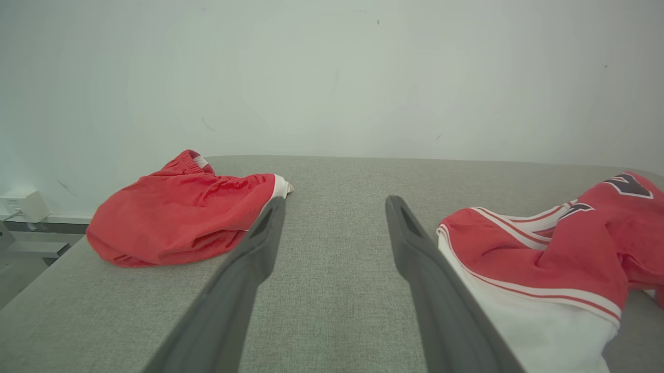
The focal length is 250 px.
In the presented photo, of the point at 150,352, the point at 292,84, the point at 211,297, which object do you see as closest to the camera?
the point at 211,297

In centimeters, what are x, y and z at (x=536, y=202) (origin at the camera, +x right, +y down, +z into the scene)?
(29.1, 0.7, 34.9)

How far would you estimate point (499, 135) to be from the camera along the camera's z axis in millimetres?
647

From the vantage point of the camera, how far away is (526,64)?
0.566m

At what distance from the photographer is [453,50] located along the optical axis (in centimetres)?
55.5

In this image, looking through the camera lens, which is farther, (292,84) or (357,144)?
(357,144)

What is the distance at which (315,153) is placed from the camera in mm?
670

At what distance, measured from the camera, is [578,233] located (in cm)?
21.8

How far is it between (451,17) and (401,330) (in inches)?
24.62

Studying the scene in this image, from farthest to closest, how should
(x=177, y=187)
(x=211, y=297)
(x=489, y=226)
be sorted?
(x=177, y=187), (x=489, y=226), (x=211, y=297)

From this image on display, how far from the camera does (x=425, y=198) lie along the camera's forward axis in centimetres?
34.9

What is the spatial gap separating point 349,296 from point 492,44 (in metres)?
0.643

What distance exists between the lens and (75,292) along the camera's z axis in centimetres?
22.4

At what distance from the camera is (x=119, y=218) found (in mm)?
246

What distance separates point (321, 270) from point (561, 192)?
0.396m

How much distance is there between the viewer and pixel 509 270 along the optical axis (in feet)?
0.749

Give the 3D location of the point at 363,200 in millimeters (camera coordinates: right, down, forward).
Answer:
(41, 3, 342)

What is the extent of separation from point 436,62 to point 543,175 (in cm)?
33.3

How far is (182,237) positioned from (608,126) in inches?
39.08

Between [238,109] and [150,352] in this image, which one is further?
[238,109]

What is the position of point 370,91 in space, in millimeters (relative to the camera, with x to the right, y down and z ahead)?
(89, -254, 597)

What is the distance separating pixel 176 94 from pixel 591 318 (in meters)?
0.788

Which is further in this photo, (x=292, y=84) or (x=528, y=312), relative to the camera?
(x=292, y=84)
